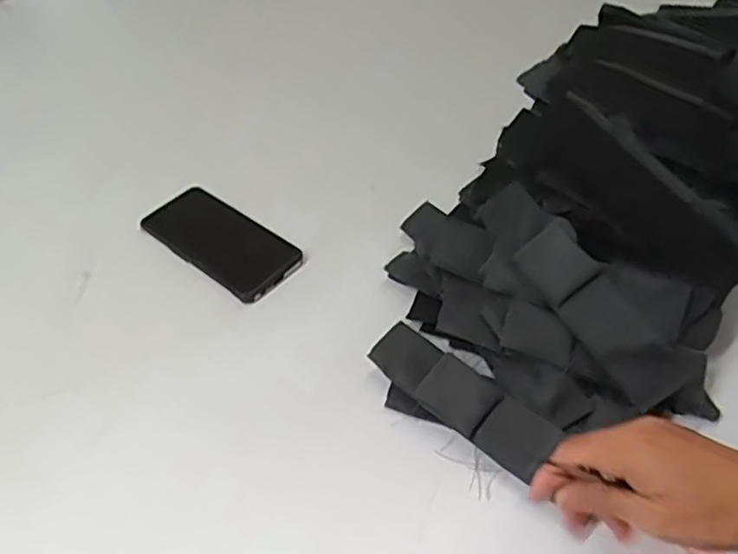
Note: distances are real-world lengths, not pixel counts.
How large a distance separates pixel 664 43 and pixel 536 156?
163mm

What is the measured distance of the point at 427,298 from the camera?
588 mm

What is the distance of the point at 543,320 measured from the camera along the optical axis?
1.700 ft

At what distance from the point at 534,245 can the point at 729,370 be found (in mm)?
189

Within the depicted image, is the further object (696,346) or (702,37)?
(702,37)

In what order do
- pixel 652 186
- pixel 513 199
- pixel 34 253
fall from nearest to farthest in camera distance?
pixel 652 186
pixel 513 199
pixel 34 253

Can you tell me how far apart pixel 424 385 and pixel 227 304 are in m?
0.21

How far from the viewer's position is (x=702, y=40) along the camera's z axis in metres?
0.58

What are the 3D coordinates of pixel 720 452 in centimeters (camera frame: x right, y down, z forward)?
(17.3, 8.6, 33.1)

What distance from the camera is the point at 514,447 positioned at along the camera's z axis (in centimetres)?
48.4

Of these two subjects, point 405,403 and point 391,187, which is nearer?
point 405,403

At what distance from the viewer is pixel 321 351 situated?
568 mm

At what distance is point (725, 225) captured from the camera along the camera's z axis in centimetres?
48.4

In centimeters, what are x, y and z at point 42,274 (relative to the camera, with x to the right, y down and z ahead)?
(-32.2, -0.2, 66.3)

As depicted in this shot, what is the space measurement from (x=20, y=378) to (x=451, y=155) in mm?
481

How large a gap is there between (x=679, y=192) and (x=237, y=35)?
503 mm

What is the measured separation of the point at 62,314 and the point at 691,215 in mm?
541

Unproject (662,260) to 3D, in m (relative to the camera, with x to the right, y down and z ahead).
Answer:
(0.230, -0.013, 0.526)

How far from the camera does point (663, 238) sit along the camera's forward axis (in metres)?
0.51

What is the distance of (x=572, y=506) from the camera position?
362mm

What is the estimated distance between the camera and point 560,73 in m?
0.64

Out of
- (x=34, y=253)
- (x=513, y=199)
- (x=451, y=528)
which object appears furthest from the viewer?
(x=34, y=253)
